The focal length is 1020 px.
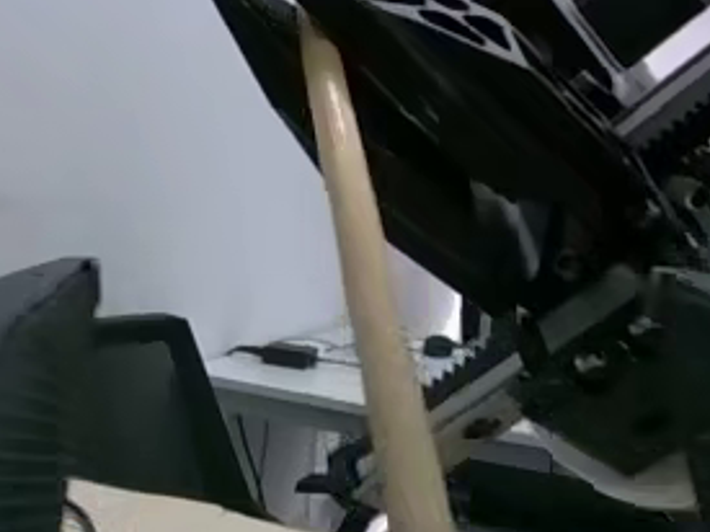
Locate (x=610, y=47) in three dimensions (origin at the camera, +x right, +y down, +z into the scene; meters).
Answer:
(0.049, -0.042, 0.197)

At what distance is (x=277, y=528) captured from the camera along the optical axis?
754mm

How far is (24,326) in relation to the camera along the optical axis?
7.8cm

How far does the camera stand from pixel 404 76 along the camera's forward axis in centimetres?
15.1

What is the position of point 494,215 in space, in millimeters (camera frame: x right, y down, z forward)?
(24, -9, 180)

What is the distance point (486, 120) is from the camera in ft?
0.516

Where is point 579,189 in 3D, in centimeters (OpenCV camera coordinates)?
(3.7, -1.3, 17.2)

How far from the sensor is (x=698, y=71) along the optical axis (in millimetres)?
177

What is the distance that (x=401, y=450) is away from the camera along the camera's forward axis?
0.096 m

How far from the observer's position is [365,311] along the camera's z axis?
109 millimetres

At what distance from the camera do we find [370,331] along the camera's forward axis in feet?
0.352

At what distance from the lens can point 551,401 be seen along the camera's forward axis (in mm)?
197
